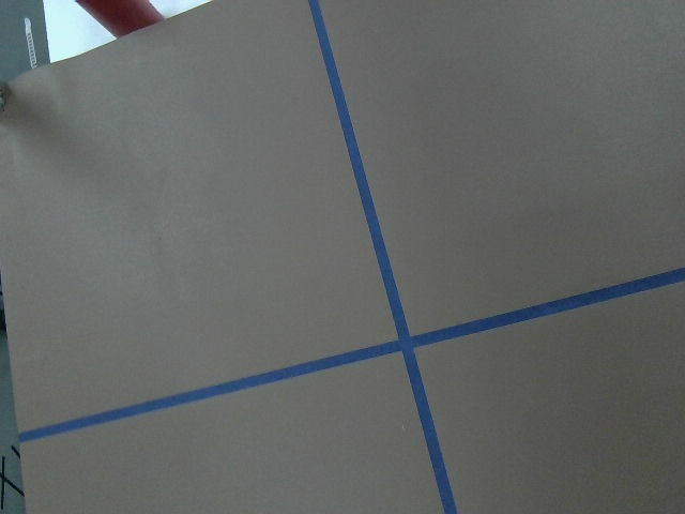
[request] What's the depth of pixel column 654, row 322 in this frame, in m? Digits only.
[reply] 0.388
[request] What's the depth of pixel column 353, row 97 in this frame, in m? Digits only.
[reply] 0.471
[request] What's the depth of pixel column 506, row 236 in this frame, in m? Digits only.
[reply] 0.422
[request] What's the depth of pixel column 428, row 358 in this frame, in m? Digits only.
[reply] 0.420
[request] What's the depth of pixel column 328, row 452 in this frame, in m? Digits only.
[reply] 0.425
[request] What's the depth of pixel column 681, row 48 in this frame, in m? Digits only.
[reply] 0.418
